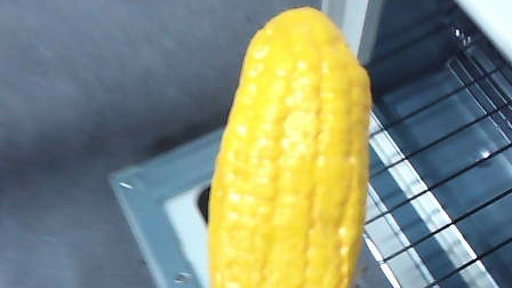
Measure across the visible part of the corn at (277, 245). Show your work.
Actual span ≈ 3.4 cm
Edge pixels: (209, 240), (359, 251)
Span in pixels = √((359 - 209)² + (251 - 240)²) = 150 px
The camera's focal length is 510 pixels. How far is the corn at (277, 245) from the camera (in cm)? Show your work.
Distance from the camera = focal length × actual span / span in pixels = 510 × 3.4 / 150 = 11.6 cm
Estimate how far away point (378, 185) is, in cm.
36.7
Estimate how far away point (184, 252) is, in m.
0.317
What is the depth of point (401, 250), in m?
0.350
